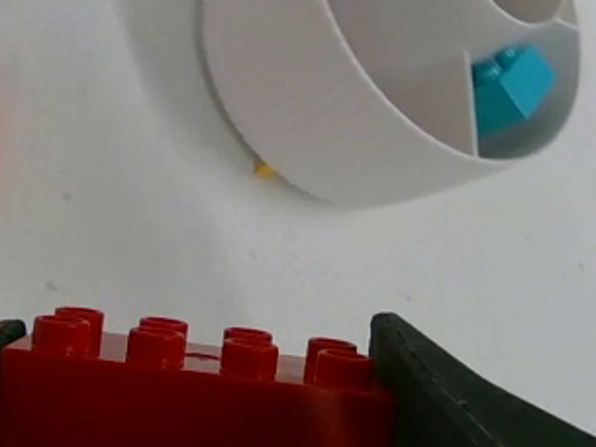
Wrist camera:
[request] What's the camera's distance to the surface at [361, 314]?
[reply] ~36.1cm
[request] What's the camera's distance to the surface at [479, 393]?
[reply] ~10.4cm
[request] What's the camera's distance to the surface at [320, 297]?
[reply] ~34.9cm
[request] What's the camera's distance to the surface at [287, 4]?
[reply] ~26.7cm
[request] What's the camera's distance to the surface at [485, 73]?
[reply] ~31.4cm
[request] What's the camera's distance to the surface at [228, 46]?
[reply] ~29.9cm
